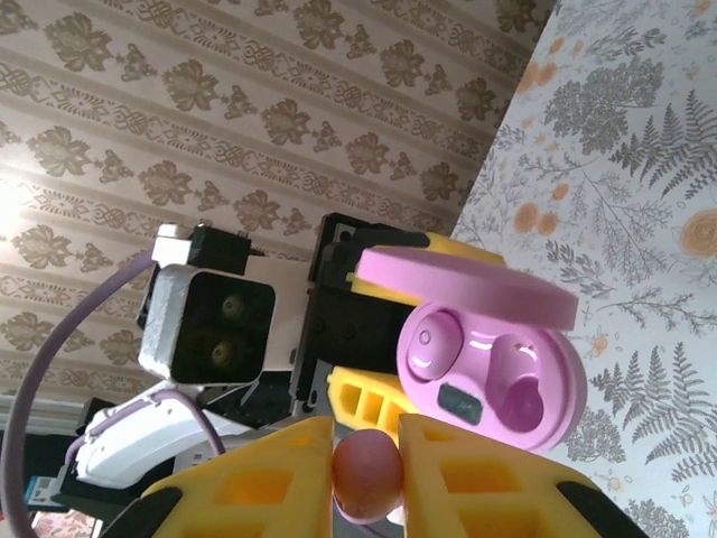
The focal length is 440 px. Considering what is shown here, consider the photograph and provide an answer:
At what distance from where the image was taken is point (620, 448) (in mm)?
376

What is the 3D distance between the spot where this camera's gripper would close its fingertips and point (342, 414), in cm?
7.3

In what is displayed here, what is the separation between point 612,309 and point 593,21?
0.36m

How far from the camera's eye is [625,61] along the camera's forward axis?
472 mm

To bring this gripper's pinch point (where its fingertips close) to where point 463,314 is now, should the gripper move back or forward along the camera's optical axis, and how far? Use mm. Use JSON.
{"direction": "forward", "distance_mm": 36}

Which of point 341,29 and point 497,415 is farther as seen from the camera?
point 341,29

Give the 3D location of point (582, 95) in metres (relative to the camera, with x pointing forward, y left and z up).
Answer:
(0.518, -0.263, 0.206)

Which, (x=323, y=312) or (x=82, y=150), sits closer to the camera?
(x=323, y=312)

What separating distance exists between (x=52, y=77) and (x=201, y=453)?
1.643 ft

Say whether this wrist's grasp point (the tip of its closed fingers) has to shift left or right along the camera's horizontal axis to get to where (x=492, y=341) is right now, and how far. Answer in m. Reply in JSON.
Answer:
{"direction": "right", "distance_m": 0.035}

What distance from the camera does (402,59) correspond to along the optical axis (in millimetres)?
655

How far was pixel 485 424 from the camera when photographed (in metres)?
0.12

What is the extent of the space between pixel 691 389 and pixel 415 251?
34.0 cm

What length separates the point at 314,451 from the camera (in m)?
0.07

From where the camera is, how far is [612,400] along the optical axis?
0.39 meters

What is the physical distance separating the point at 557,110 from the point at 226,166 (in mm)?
462

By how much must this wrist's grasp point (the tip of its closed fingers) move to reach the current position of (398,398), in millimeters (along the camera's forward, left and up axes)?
(57, -11, -9)

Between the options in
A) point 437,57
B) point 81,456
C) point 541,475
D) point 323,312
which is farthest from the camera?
point 437,57

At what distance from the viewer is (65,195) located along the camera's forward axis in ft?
1.99

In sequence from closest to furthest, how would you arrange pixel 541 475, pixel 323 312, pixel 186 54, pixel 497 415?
pixel 541 475
pixel 497 415
pixel 323 312
pixel 186 54

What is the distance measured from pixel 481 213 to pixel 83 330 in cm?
64.2

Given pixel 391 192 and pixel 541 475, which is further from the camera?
pixel 391 192

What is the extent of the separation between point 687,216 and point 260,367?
0.39m

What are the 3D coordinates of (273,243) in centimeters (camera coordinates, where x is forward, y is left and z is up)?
(71.4, 14.3, 4.0)

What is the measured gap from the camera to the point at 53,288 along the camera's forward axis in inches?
25.56

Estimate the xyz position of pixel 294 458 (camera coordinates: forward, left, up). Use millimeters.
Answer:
(71, 11, -31)

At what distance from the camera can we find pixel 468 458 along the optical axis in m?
0.07
